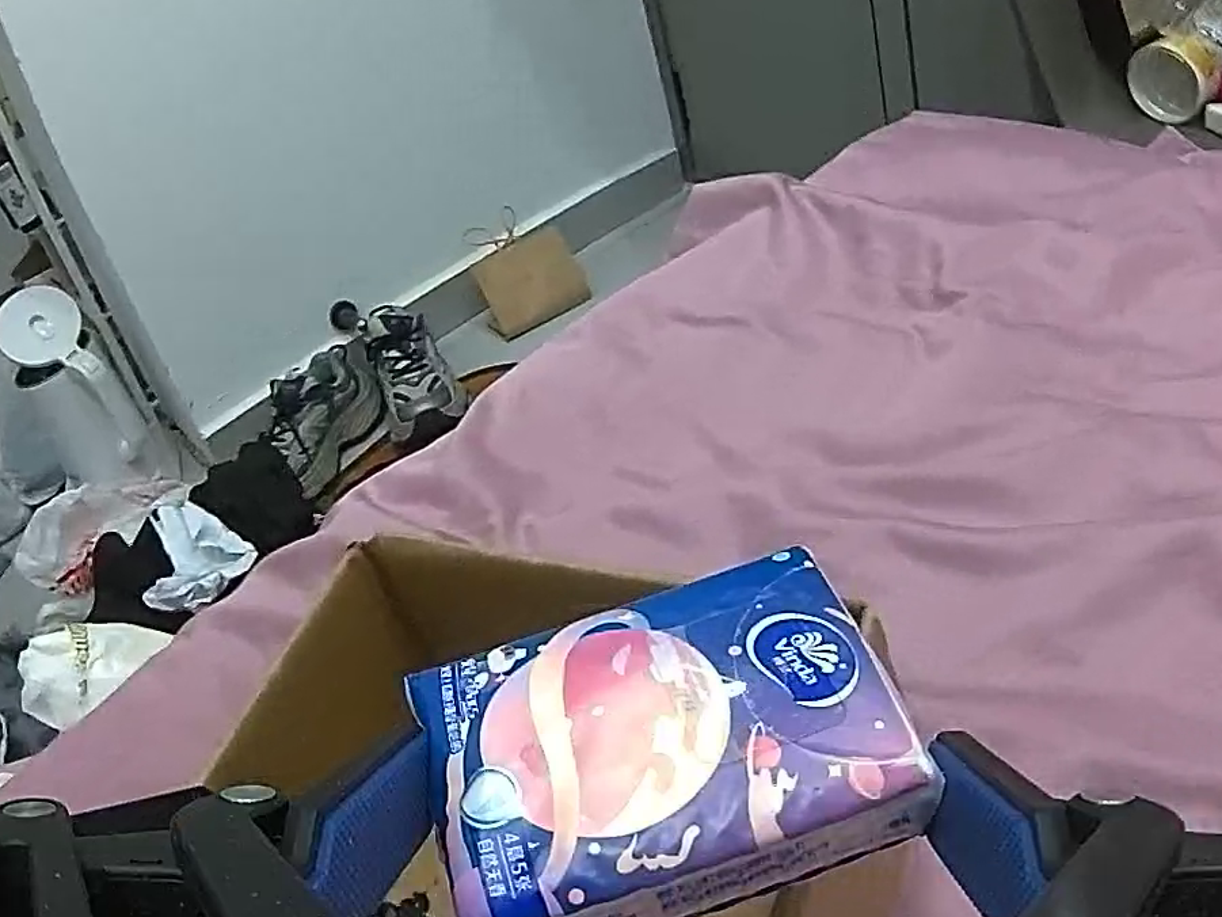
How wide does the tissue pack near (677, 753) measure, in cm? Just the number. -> 6.2
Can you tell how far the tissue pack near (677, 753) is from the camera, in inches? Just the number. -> 5.0
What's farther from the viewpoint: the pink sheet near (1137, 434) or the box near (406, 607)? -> pink sheet
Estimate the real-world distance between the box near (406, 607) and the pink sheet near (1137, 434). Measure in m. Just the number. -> 0.273
